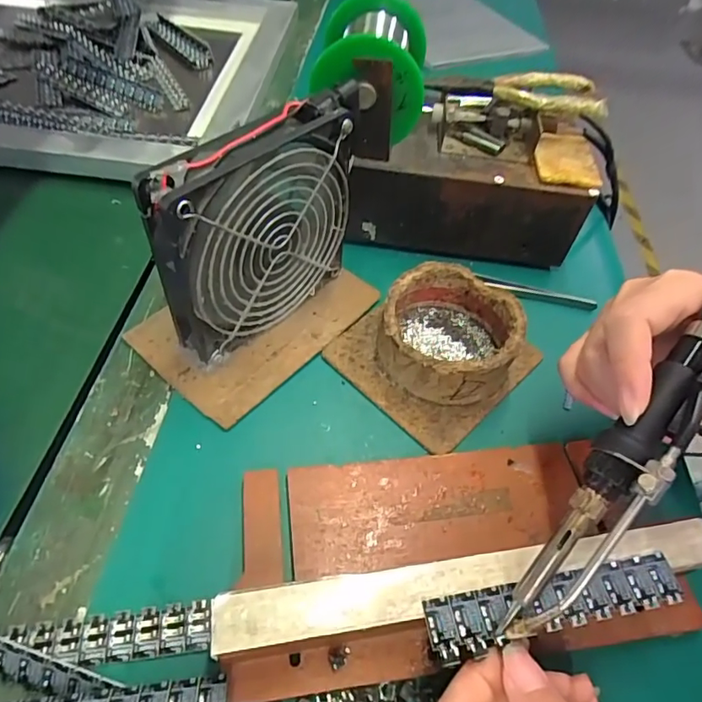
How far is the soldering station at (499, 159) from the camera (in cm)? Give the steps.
Endpoints: (351, 170), (615, 170)
Physical size ≈ 19.5 cm
Size in pixels = 615 - 351 = 264 px
Focal length ≈ 510 px
Depth = focal length · physical size / size in pixels = 510 · 19.5 / 264 = 37.7 cm
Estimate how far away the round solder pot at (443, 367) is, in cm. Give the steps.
Endpoints: (376, 334), (526, 333)
Physical size ≈ 9.2 cm
Size in pixels = √((526 - 376)² + (334 - 333)²) = 150 px
Depth = focal length · physical size / size in pixels = 510 · 9.2 / 150 = 31.3 cm
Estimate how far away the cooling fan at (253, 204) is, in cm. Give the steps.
Endpoints: (136, 203), (376, 91)
Physical size ≈ 15.1 cm
Size in pixels = √((376 - 136)² + (203 - 91)²) = 265 px
Depth = focal length · physical size / size in pixels = 510 · 15.1 / 265 = 29.1 cm
